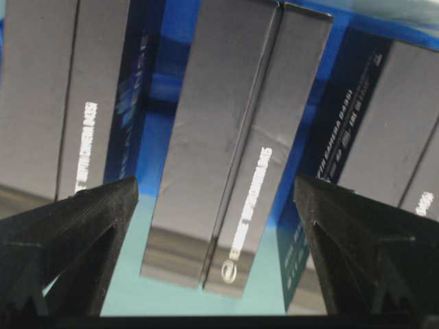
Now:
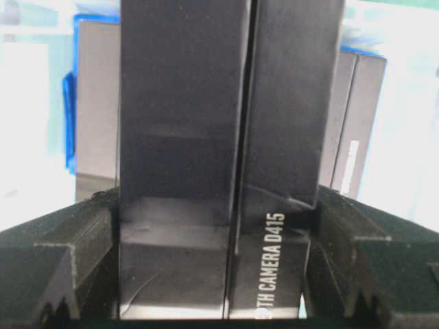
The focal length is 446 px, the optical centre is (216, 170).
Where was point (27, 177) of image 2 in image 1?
out of view
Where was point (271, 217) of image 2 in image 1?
moved
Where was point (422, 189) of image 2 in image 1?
out of view
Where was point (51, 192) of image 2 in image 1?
out of view
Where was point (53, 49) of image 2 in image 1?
out of view
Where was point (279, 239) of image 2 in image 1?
moved
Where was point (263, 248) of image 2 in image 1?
moved
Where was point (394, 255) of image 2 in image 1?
on the gripper
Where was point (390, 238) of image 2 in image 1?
on the gripper
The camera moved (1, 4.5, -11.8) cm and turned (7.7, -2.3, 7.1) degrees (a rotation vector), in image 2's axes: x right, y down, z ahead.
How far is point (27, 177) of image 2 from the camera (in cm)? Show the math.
Same point in image 1: out of view, so can't triangulate
Estimated depth ≈ 34.9 cm
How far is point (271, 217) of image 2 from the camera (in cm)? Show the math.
Same point in image 1: it moved, so can't triangulate
Estimated depth ≈ 12.0 cm
